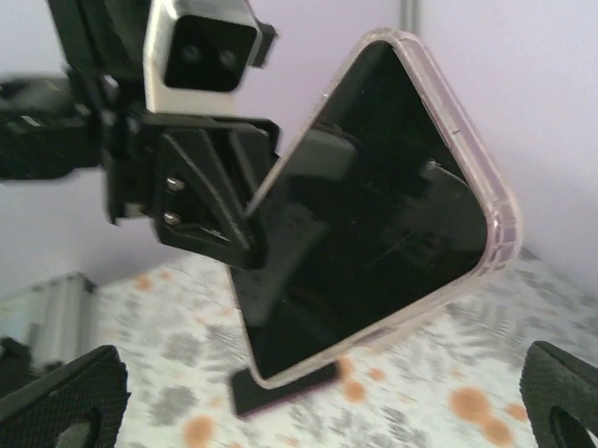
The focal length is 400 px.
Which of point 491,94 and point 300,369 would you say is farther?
point 491,94

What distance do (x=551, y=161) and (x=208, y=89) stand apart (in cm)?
54.3

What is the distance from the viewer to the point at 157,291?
0.726 meters

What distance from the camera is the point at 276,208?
161mm

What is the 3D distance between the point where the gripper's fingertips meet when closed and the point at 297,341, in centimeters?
6.0

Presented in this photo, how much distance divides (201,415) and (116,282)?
40.8 centimetres

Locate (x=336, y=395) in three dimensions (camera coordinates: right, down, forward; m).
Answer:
(0.050, 0.223, 0.517)

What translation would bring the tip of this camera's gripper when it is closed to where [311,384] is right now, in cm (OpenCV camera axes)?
(1.0, 17.8, 43.5)

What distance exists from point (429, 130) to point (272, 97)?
67.8 cm

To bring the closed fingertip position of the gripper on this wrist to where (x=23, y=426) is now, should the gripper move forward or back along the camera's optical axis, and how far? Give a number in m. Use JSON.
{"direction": "back", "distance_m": 0.028}

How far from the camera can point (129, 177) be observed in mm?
221

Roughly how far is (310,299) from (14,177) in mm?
257

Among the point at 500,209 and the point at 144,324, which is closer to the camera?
the point at 500,209

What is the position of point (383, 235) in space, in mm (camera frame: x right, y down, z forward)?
(24, 3, 112)

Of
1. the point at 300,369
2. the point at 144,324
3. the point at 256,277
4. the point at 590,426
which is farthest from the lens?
the point at 144,324

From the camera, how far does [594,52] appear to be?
0.453 metres

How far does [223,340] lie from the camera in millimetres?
618

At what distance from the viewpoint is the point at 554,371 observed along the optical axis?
80mm

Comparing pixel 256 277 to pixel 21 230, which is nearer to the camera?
pixel 256 277

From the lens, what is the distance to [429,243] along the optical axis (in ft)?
0.322

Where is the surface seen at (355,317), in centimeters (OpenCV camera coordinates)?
(1.8, 2.9, 12.4)

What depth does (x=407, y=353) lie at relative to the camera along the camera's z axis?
21.57 inches

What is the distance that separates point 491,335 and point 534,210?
0.734ft

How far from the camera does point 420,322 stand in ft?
1.913

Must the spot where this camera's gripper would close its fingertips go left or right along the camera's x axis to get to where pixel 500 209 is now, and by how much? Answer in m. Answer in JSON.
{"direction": "right", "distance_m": 0.036}

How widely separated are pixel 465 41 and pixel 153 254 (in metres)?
0.700

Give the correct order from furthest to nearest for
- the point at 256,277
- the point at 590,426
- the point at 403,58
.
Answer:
the point at 256,277 → the point at 403,58 → the point at 590,426
